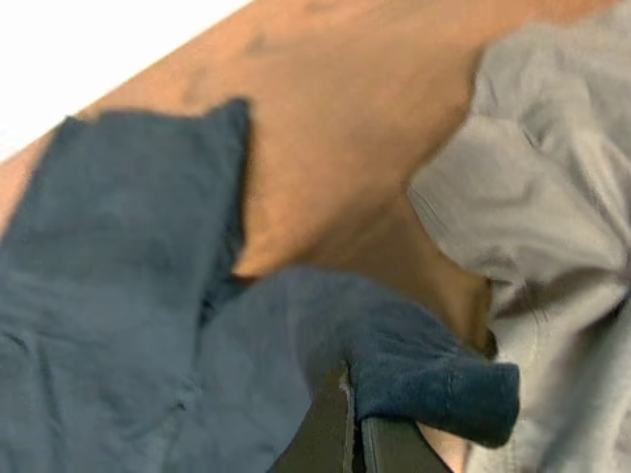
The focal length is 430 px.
Prompt: does the point at (295,202) exceed 70 cm in distance from the camera
Reply YES or NO.
Response: NO

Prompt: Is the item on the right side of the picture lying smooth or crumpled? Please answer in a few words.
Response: It is crumpled.

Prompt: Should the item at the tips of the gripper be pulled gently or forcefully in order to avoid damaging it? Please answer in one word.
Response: Gently

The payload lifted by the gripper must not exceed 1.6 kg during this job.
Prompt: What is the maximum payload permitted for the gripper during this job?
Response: The maximum permitted payload is 1.6 kg.

Prompt: Give me the range from the camera to the point at (362,134). Reply in plain English.
Response: Approximately 39.2 cm.

Prompt: What's the range from the camera to the point at (134,302)? Reply in plain English.
Response: 40.0 cm or so.

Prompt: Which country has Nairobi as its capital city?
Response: Nairobi is the capital city of Kenya.

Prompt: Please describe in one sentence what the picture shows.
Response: The picture shows a gripper at the bottom edge near dark blue fabric, with more dark blue fabric to the left and grey fabric to the right on a brown surface.

